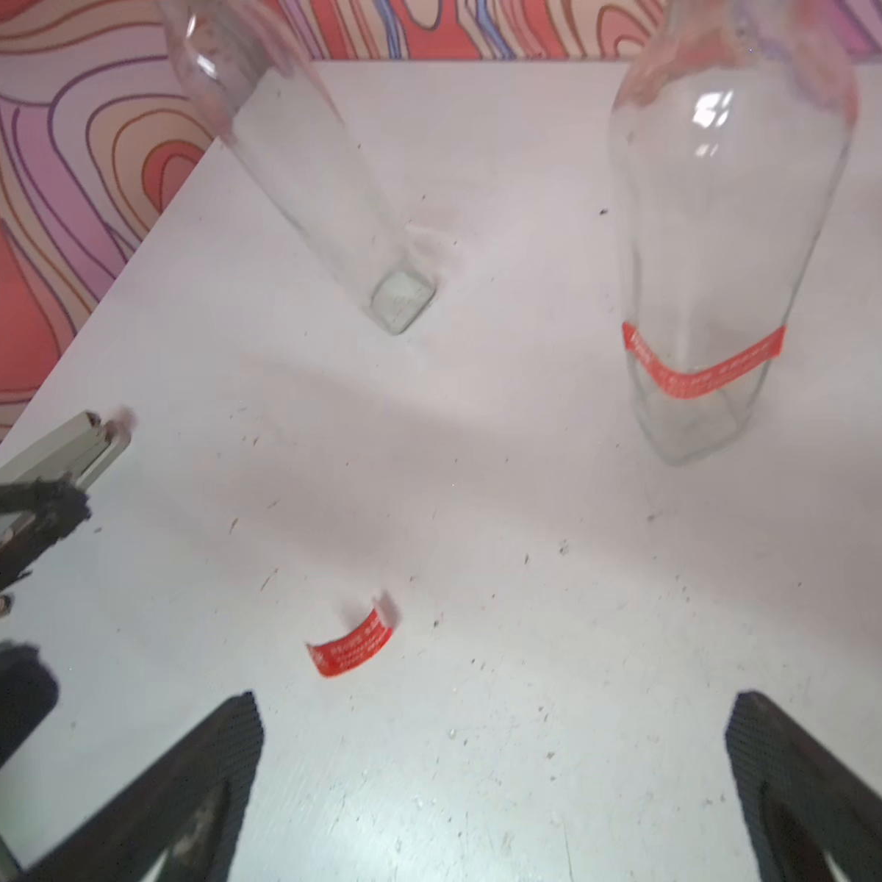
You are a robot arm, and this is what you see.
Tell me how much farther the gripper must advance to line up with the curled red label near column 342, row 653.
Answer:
156 mm
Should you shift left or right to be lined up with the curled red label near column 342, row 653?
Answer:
left
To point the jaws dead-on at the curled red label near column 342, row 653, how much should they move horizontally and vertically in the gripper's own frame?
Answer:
left 97 mm, then down 159 mm
